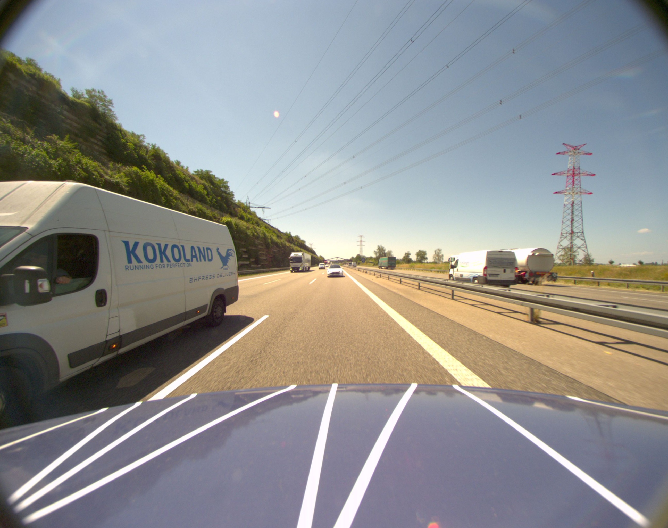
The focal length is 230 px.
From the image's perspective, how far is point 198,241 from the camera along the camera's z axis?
17.6 ft

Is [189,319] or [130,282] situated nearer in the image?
[130,282]

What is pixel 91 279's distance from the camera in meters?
3.25

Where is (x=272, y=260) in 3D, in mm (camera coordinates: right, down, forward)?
(-16282, -1731, 60556)

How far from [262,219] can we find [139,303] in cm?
7881

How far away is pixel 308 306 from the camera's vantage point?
913 centimetres

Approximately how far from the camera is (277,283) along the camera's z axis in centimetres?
2069

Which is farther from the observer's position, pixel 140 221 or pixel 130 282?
pixel 140 221

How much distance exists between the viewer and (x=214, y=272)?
5.88m

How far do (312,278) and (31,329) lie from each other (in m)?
24.3

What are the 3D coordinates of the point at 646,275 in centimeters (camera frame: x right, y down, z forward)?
(2637, 77, 1987)

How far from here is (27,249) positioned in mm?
2665

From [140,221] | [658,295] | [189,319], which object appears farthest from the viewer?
[658,295]

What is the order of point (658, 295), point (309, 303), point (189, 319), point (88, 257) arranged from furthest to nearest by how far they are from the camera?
point (658, 295)
point (309, 303)
point (189, 319)
point (88, 257)

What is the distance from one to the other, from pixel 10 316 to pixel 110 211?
5.63 ft

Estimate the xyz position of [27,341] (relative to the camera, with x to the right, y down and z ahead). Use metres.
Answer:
(-3.03, 0.74, 2.31)

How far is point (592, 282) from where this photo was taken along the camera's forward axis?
22.6 meters

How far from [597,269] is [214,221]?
45.9m

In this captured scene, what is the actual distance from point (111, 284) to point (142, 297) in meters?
0.51

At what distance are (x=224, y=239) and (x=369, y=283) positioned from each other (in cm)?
1362

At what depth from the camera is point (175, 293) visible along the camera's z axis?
4.41m

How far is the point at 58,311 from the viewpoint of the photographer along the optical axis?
241 cm

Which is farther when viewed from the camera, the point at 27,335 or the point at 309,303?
the point at 309,303
